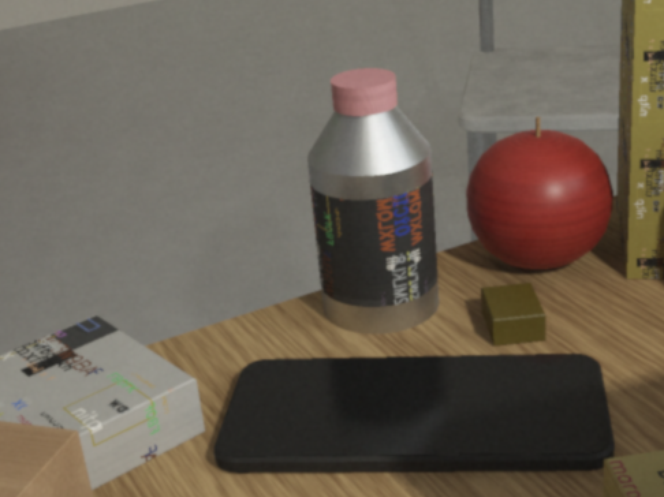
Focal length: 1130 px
Query: Work out how far the box seen at (88,395) is from the camera's viewpoint. (in cm) Number only.
Result: 46.7
Query: How much more distant than the bottle seen at (373,209) is the point at (301,217) in cm? Number only.
Result: 220.8
Query: What distance separates the bottle seen at (373,209) from the phone seen at (417,415) in cm? Number only.
Result: 10.2
Query: Is the block seen at (513,314) more in the foreground than the point at (92,437)?
Result: No
Query: What's the camera depth reading for the phone seen at (417,415) in cm? Number only.
Result: 46.5
Query: Estimate the distance between the camera and the point at (584,200). (in cm) Number only.
Result: 55.2
